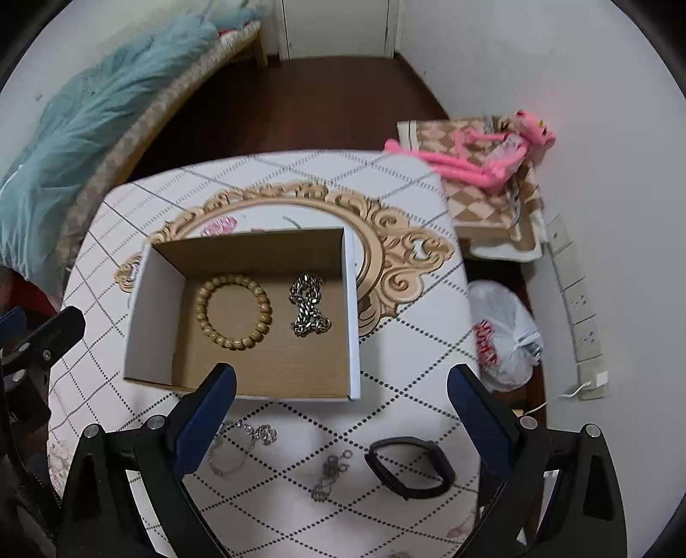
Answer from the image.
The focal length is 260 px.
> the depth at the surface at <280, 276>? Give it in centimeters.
24.8 centimetres
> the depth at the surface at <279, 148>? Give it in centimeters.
99.6 centimetres
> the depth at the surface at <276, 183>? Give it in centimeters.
30.2 centimetres
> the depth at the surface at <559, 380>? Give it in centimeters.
47.3 centimetres
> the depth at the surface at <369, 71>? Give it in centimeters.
137.6 centimetres
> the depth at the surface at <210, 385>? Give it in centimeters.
8.6 centimetres
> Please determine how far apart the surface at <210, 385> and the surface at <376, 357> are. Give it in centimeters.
16.0 centimetres
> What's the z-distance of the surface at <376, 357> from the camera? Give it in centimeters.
22.3 centimetres
